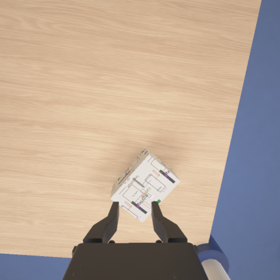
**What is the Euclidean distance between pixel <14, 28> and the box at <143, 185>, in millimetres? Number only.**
340

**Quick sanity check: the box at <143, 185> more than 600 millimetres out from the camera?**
no

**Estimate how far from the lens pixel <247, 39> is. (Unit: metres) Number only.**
0.280

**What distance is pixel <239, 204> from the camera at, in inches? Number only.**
54.5

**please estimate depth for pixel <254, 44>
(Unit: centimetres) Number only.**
118.1

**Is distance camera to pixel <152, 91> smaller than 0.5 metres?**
yes

